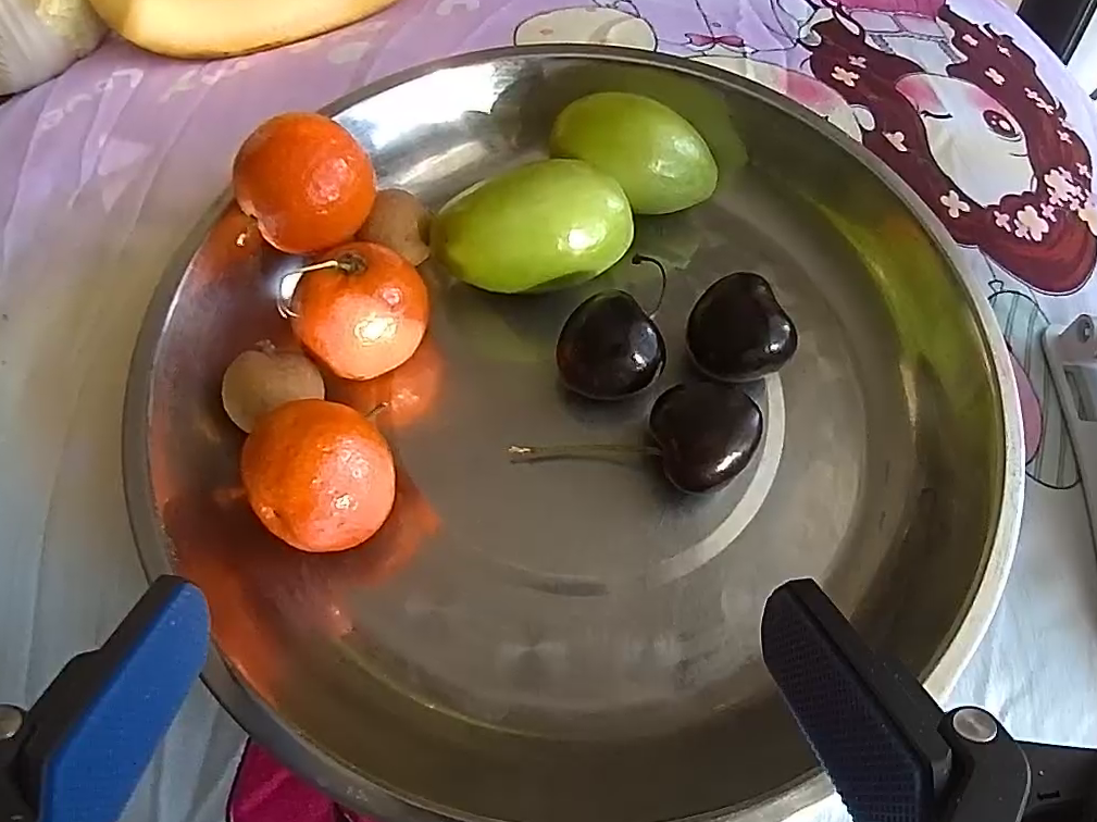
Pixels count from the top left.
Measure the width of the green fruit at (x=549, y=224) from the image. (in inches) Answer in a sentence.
The real-world width of the green fruit at (x=549, y=224) is close to 1.4 in.

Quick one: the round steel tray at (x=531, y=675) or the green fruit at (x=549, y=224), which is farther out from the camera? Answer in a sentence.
Between the round steel tray at (x=531, y=675) and the green fruit at (x=549, y=224), the one that lies farther from the camera is the green fruit.

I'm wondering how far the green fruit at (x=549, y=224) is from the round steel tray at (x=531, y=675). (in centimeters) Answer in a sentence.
Measured point to point, the round steel tray at (x=531, y=675) and the green fruit at (x=549, y=224) are 11.4 cm apart.

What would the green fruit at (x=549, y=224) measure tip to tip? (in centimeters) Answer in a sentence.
Measured end to end, the green fruit at (x=549, y=224) is approximately 5.5 cm.

